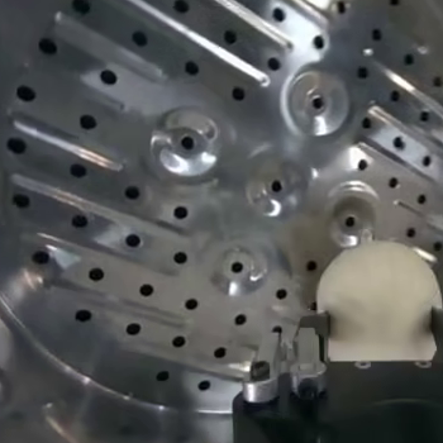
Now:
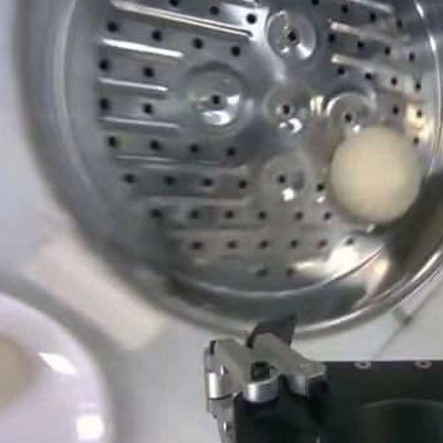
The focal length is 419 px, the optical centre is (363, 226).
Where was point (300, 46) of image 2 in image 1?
[322, 118]
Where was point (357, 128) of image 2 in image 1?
[355, 240]
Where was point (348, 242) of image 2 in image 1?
hidden
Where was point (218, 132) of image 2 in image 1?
[172, 182]
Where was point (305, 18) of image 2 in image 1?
[343, 88]
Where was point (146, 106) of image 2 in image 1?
[86, 119]
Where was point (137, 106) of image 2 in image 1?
[73, 114]
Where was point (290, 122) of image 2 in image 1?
[274, 202]
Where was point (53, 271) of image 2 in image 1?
out of view
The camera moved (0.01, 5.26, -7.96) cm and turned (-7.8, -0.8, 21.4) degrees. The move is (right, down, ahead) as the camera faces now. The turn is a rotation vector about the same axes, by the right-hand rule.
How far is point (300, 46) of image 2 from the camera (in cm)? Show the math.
Same point in image 1: (322, 118)
Lens distortion: small
With the camera's turn undone = (322, 118) rotated by (7.8, 0.8, -21.4) degrees = (277, 79)
Disparity in y = 79 - 46 = 33 px
Pixels from centre = 79 - 226 = -147 px
Depth = (focal length * move down - pixels from centre * move ahead) / disparity = (419 * 5.26 - (-147) * (-7.96)) / 33 = (2203.94 - 1170.12) / 33 = 1033.82 / 33 = 31.3 cm
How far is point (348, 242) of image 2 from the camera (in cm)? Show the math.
Same point in image 1: hidden, so can't triangulate
Depth by eye: about 35.2 cm
